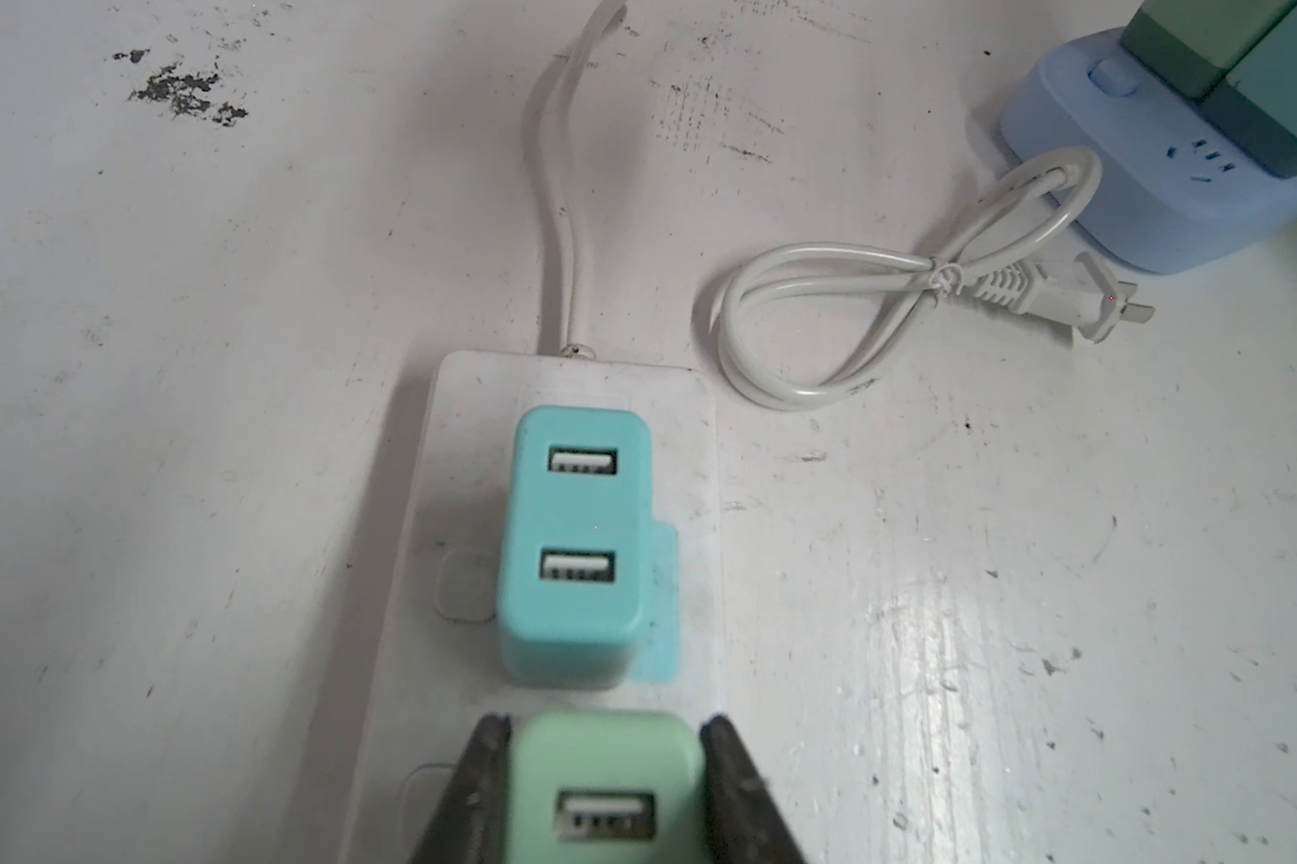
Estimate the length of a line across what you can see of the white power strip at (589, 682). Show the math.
True span ≈ 7.7 cm
Opposite edges: (381, 642), (722, 708)
Span in the image = √((722 - 381)² + (708 - 642)²) = 347 px
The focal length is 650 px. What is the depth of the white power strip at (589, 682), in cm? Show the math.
Depth = focal length × true span / span in the image = 650 × 7.7 / 347 = 14.4 cm
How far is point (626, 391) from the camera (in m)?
0.177
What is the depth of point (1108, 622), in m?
0.186
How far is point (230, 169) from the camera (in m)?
0.244
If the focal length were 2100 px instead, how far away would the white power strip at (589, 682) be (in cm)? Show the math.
Depth = focal length × true span / span in the image = 2100 × 7.7 / 347 = 46.6 cm
